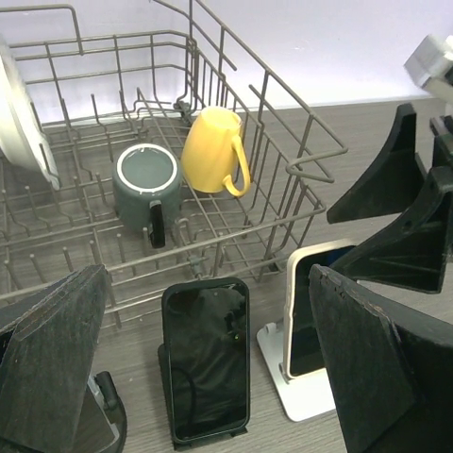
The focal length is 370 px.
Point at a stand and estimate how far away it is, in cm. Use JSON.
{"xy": [306, 395], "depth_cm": 41.0}
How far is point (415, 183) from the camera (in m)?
0.317
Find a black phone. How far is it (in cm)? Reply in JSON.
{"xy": [306, 353], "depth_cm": 36.6}
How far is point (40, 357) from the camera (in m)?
0.091
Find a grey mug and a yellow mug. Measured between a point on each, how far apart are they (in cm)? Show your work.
Grey mug: pixel (146, 172), depth ≈ 43.5 cm
Yellow mug: pixel (213, 150), depth ≈ 47.8 cm
Offset in the image plane ≈ 8.6 cm
Depth offset = 47.8 − 43.5 = 4.3 cm
Straight-line distance = √(offset in the image plane² + depth offset²) = √(8.6² + 4.3²) = 9.6 cm
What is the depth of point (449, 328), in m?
0.083
